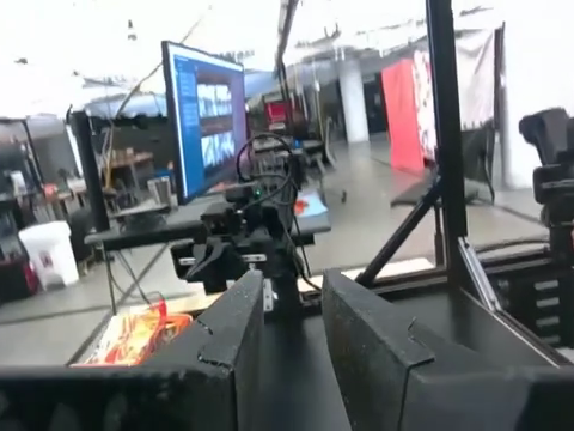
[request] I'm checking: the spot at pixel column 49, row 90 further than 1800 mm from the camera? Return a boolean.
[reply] True
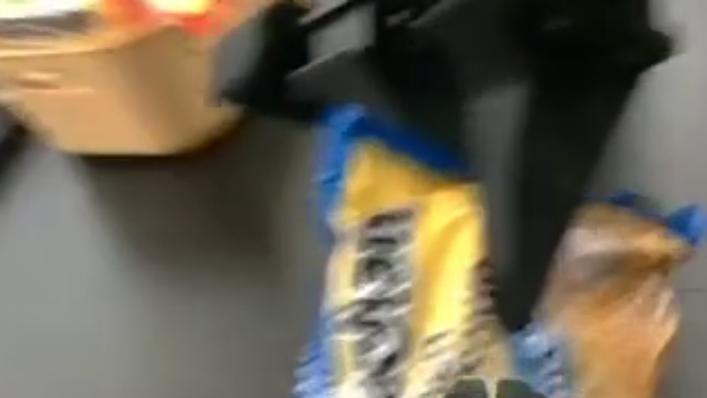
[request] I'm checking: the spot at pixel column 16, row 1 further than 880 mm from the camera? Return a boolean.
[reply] False
